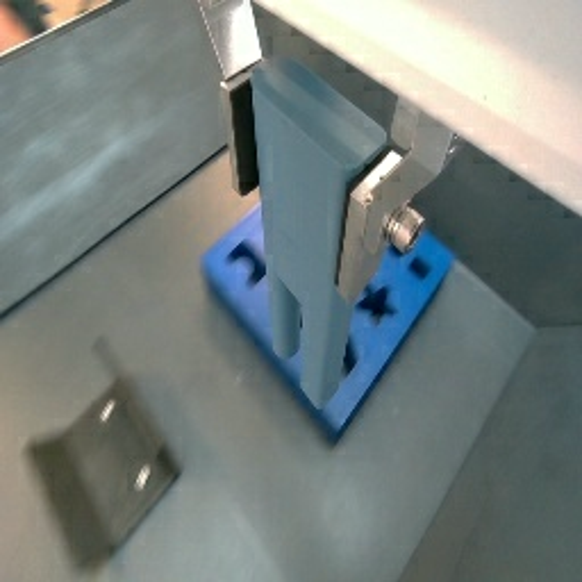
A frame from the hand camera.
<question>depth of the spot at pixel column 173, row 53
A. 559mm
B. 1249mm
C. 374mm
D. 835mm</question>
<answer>A.</answer>
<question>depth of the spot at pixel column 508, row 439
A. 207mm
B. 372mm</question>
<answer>B.</answer>
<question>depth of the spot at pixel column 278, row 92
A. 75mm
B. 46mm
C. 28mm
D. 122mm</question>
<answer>D.</answer>
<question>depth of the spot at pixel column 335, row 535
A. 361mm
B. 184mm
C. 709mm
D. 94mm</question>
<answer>A.</answer>
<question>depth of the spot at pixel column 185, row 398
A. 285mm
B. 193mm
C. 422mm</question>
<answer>C.</answer>
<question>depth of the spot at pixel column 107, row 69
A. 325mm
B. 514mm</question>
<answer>B.</answer>
